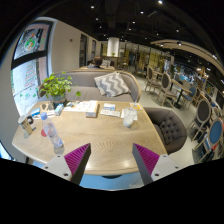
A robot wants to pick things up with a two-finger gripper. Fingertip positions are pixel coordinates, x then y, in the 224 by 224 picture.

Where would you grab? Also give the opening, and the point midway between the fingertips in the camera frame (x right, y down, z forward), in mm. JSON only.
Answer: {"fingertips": [[42, 125], [49, 114]], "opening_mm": 71, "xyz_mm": [-290, 36, 295]}

